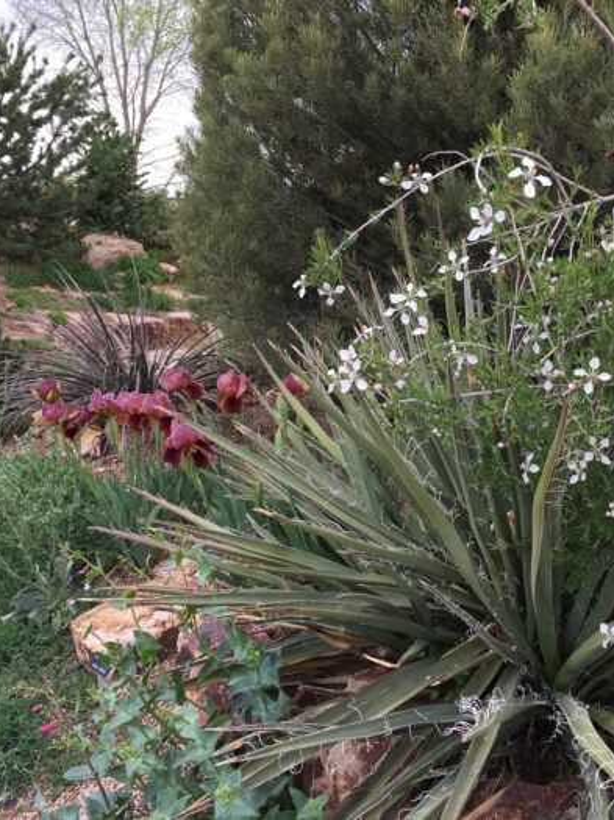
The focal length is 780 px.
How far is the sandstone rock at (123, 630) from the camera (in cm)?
277.5
